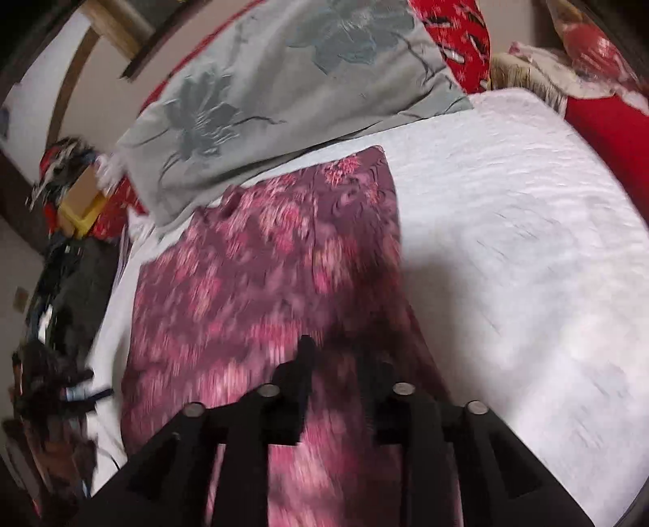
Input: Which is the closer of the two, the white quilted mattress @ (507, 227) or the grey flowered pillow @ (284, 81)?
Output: The white quilted mattress
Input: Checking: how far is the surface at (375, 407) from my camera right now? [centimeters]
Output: 7.5 cm
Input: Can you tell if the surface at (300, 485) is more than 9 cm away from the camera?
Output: Yes
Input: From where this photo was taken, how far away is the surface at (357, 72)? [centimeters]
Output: 22.0 cm
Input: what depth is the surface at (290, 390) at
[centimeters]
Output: 8.0 cm
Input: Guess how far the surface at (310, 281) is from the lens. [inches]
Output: 7.5 in
